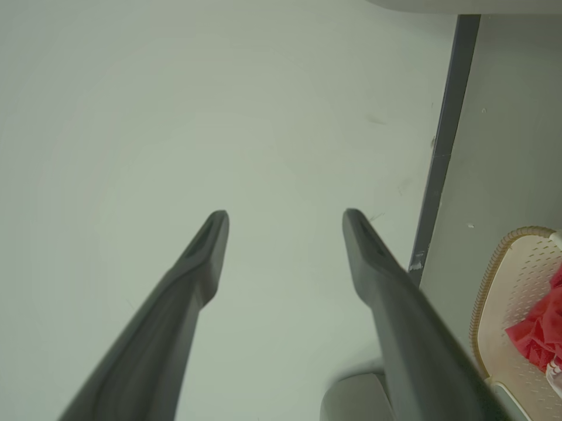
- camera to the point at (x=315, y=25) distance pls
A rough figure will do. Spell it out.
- Four hundred sixty-six millimetres
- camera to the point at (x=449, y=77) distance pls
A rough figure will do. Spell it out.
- Five hundred fifty-three millimetres
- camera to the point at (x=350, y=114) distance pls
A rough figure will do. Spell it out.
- Five hundred twenty-seven millimetres
